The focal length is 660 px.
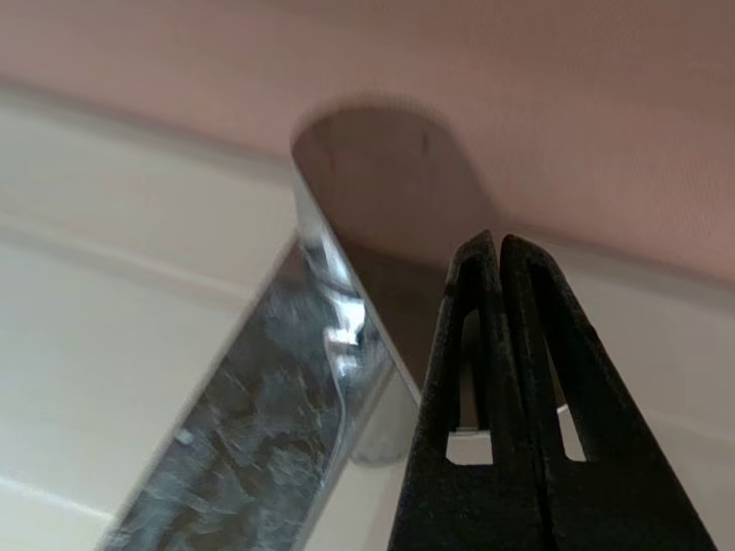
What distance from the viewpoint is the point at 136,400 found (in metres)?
0.297

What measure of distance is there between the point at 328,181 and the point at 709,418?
0.194 meters

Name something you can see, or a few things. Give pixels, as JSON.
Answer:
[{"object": "chrome faucet", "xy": [260, 456]}]

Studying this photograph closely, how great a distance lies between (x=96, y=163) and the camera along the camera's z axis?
0.307 m

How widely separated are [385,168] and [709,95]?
0.098 meters

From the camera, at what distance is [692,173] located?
0.199 meters

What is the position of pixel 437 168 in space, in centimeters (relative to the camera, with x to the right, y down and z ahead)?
(2.0, -3.0, 18.0)

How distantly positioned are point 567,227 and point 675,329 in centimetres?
5.6

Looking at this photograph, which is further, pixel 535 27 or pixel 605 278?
pixel 605 278

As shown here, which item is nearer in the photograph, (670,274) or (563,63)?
(563,63)

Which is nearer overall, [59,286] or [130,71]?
[130,71]

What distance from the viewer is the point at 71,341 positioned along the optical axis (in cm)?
31.9

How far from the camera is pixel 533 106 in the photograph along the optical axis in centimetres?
20.8

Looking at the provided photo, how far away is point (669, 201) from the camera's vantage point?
8.29 inches

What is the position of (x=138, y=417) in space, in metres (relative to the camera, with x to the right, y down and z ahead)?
(-0.096, 0.061, 0.292)

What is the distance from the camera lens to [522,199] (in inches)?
9.27

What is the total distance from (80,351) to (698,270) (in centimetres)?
26.8

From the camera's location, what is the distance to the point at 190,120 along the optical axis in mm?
282
